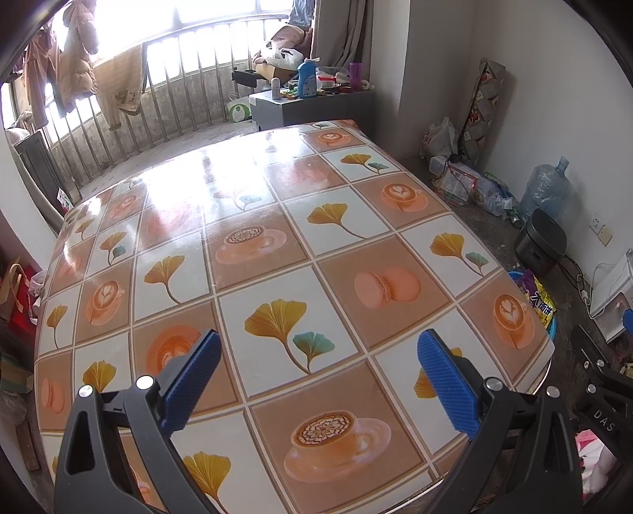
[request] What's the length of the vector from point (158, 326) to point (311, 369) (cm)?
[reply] 14.6 centimetres.
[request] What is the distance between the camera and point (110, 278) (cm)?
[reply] 22.1 centimetres.
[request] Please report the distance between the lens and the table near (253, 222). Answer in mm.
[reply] 271 millimetres.
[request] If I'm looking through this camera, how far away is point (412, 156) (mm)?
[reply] 1342 millimetres.
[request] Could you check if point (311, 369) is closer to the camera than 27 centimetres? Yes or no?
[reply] Yes.
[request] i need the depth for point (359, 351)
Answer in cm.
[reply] 17.8 centimetres.
